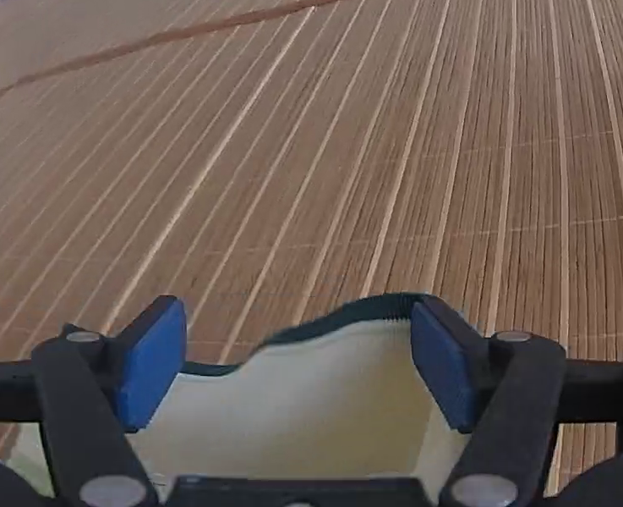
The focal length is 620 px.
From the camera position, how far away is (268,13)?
59.8cm

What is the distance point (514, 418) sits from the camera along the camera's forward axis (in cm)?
7.4

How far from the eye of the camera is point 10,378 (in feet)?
0.28

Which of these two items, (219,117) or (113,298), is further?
(219,117)

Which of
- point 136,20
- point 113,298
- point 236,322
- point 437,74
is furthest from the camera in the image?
point 136,20

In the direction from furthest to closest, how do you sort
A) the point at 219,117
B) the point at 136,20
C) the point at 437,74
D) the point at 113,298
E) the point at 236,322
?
the point at 136,20
the point at 219,117
the point at 437,74
the point at 113,298
the point at 236,322

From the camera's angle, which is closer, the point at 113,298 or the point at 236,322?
the point at 236,322

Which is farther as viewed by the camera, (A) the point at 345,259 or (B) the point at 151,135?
(B) the point at 151,135

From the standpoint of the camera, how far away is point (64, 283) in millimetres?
366

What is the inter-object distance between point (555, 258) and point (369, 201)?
0.11 meters

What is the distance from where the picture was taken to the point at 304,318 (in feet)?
0.89

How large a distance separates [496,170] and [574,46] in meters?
0.12

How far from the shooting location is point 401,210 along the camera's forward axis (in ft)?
0.98

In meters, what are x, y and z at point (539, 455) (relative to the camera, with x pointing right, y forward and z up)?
(0.026, 0.066, -0.024)

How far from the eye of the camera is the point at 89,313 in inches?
13.15

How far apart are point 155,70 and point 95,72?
0.12 m

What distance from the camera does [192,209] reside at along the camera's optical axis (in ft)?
1.23

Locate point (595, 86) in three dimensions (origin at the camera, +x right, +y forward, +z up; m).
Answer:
(0.156, 0.310, 0.087)

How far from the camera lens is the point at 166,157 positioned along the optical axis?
0.44 metres

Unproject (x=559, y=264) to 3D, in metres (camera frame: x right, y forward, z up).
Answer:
(0.098, 0.237, -0.007)

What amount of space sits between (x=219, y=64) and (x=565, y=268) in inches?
15.69

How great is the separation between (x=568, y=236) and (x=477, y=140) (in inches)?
3.61

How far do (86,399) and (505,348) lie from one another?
6.2 cm
